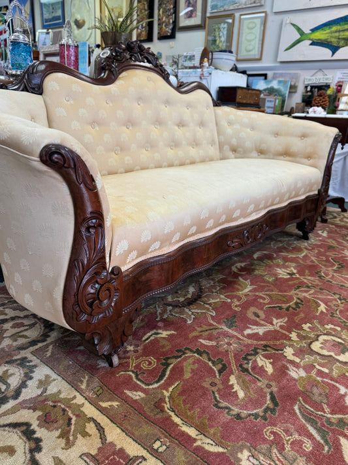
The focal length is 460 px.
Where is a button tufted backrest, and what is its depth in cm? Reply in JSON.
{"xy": [134, 120], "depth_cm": 220.8}
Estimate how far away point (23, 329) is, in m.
1.728
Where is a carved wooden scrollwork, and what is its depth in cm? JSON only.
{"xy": [87, 250], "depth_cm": 135.9}
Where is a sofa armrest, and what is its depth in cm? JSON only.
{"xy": [272, 137], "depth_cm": 276.1}
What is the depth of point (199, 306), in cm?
192.3
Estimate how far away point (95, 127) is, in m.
2.030
